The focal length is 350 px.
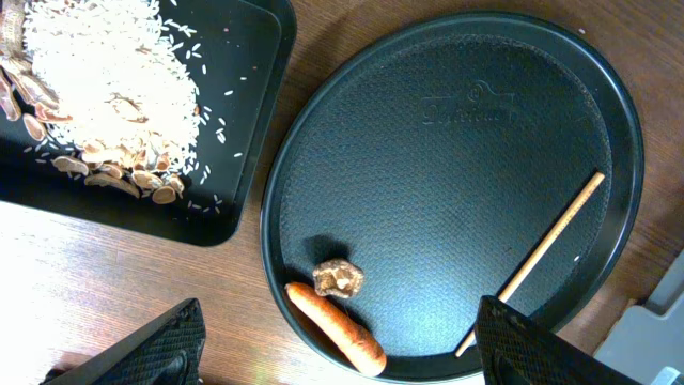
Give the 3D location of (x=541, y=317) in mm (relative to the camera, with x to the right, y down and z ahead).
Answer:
(223, 139, 386)

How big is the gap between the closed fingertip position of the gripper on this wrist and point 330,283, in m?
0.224

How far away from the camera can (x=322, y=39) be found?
265 millimetres

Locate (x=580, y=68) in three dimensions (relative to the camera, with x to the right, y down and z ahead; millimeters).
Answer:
(208, -109, 300)

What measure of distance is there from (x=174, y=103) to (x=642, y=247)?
1.635ft

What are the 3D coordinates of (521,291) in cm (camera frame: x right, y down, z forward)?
(19.3, 10.6, 37.4)

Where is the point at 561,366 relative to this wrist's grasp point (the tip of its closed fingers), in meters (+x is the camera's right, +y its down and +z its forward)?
(0.039, -0.003, -0.035)

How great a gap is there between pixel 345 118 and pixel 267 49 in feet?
0.258

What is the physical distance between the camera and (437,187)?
31.9 cm

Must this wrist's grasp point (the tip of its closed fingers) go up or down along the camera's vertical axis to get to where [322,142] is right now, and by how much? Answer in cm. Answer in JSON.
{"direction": "up", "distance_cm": 7.5}

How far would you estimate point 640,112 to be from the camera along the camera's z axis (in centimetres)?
33.1

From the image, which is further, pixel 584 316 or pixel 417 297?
pixel 584 316

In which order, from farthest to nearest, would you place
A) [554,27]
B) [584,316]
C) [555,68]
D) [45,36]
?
[584,316]
[555,68]
[554,27]
[45,36]

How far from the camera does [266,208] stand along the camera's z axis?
28.0 cm

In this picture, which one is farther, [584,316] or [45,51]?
[584,316]

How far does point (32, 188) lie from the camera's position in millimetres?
247

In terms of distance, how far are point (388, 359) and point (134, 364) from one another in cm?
35.3

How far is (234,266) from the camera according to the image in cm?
31.5

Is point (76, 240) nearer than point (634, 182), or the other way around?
point (76, 240)

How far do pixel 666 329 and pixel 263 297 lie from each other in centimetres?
43.2

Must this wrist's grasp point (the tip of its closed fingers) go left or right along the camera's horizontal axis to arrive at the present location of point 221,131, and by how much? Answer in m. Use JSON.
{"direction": "left", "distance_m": 0.094}

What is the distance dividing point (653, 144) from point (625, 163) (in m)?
0.044

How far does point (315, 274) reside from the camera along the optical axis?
318 millimetres

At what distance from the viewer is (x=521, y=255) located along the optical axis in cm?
35.9

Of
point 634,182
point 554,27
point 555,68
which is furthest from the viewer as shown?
point 634,182

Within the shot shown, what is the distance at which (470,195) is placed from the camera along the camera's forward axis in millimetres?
327
